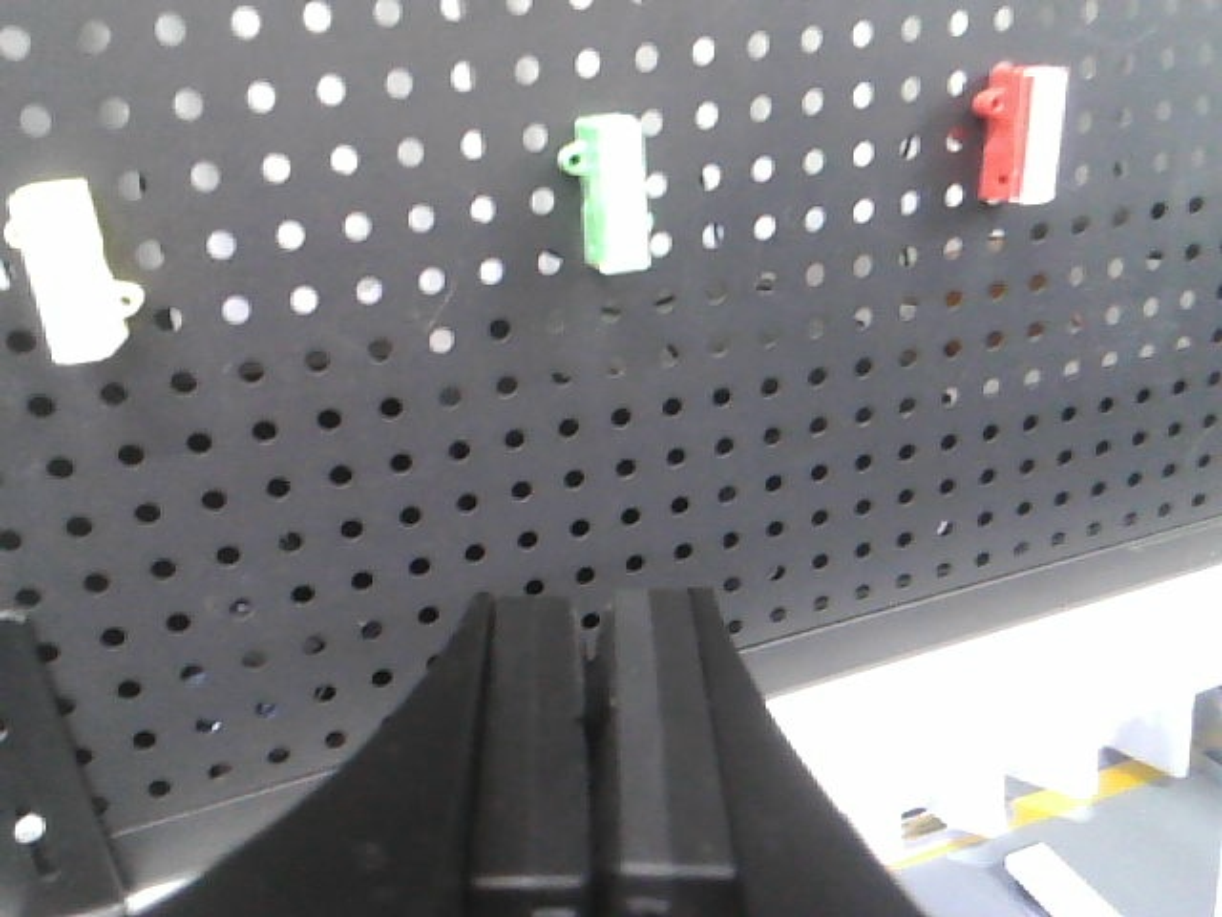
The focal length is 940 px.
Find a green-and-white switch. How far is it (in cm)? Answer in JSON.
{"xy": [604, 157], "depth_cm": 23.7}
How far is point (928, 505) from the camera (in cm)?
32.2
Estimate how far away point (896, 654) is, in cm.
33.4
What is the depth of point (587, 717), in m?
0.089
